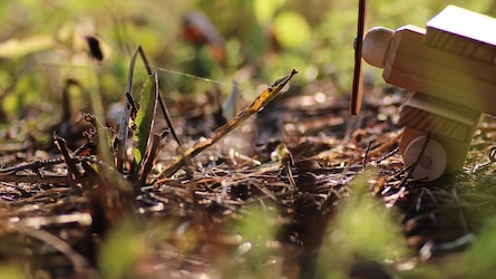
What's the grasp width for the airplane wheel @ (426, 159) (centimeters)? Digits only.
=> 1.7
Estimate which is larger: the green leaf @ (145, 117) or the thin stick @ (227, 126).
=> thin stick
